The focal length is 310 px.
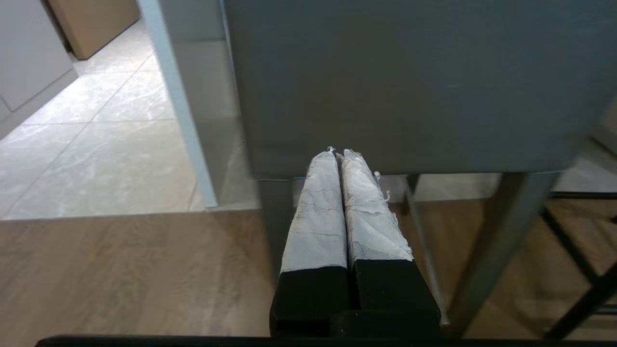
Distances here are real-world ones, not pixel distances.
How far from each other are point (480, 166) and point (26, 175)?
57.51 inches

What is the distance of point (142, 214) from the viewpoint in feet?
3.27

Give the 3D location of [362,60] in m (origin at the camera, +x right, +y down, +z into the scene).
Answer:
(0.043, -0.099, 0.265)

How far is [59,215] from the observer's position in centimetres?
99.0

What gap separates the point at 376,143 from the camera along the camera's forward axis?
0.32m

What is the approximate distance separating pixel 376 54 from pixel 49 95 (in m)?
1.90

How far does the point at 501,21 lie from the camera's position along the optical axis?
24.8cm

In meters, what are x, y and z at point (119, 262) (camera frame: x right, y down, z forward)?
(-0.538, 0.237, 0.871)

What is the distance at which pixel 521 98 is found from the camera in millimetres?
295

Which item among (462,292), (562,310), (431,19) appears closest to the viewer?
(431,19)

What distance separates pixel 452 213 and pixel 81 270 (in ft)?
3.63

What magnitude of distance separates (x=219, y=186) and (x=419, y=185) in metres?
0.69

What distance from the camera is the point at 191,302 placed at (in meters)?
0.79

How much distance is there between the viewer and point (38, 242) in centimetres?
91.9

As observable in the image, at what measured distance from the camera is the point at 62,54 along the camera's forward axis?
1649 mm

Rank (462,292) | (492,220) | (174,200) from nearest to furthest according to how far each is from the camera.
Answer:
(492,220) → (462,292) → (174,200)

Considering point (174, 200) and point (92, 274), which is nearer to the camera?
point (92, 274)

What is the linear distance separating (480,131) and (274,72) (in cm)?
21.5

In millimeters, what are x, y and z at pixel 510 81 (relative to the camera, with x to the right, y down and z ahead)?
(181, -88, 283)

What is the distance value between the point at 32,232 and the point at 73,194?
0.16 meters

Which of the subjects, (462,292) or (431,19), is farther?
(462,292)

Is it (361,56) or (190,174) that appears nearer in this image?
(361,56)

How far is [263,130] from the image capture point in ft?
1.01
